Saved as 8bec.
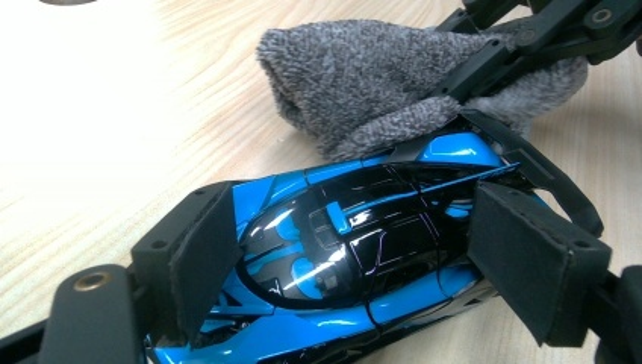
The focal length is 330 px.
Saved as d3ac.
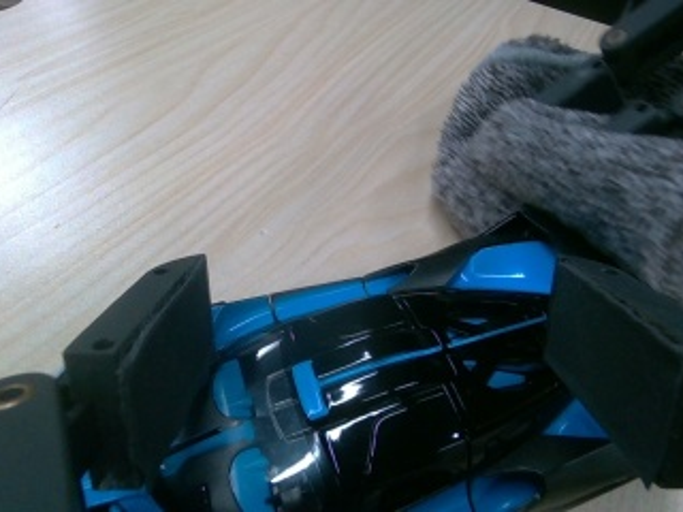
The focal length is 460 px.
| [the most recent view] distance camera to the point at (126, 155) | 179 mm |
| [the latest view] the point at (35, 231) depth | 149 mm |
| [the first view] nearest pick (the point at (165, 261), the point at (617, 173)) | The point at (165, 261) |
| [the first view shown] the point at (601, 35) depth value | 115 mm |
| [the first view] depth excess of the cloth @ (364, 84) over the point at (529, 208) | 55 mm |
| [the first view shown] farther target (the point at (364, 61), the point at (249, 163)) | The point at (249, 163) |
